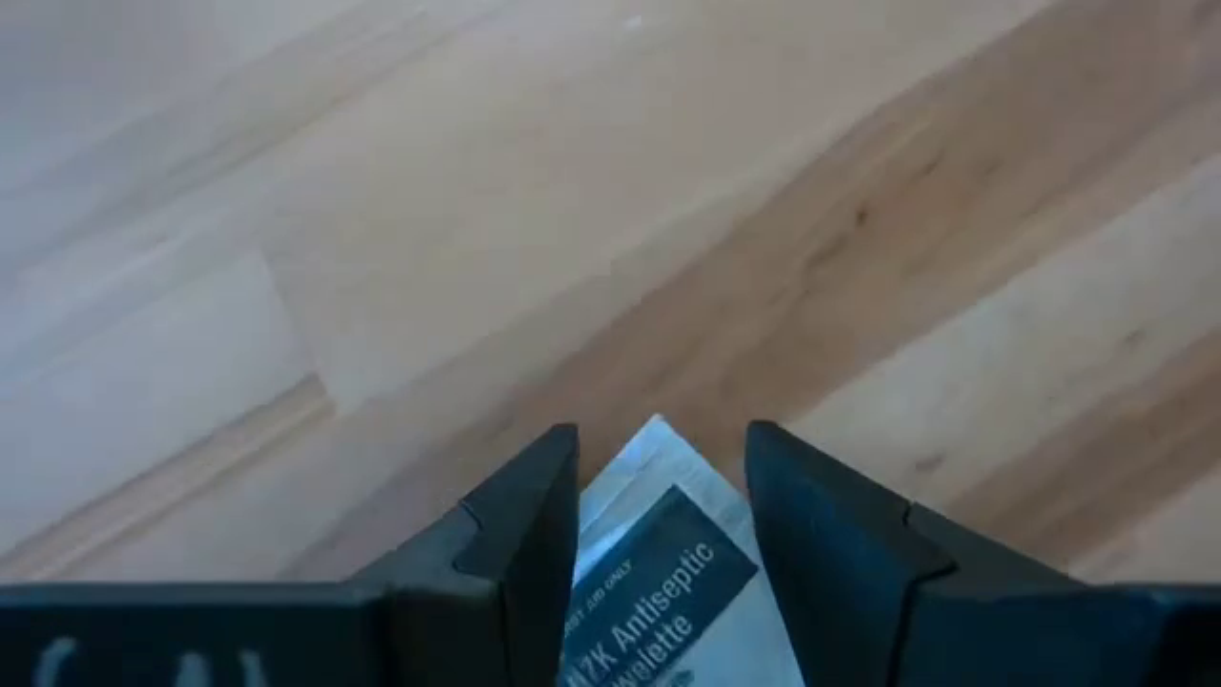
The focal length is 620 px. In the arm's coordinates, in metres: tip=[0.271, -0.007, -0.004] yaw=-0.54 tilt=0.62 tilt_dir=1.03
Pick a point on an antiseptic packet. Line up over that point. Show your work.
Antiseptic packet: pixel (649, 562)
Spot straight below the gripper: (672, 457)
Offset right in the picture ≈ -0.004 m
Offset up in the picture ≈ -0.018 m
Picture right, in the arm's axes = (cos(yaw), sin(yaw)) = (cos(-0.54), sin(-0.54)) = (0.858, -0.514)
Picture up, in the arm's axes = (-sin(yaw), cos(yaw)) = (0.514, 0.858)
Move = offset right × picture right + offset up × picture up = -0.004 × (0.858, -0.514) + (-0.018) × (0.514, 0.858) = (-0.013, -0.013) m
Goal = tip + move = (0.271, -0.007) + (-0.013, -0.013) = (0.258, -0.020) m
Length of the move = √((-0.013)² + (-0.013)²) = 0.018 m
Lined up already (within 0.02 m)? 0.018 < 0.02, so yes
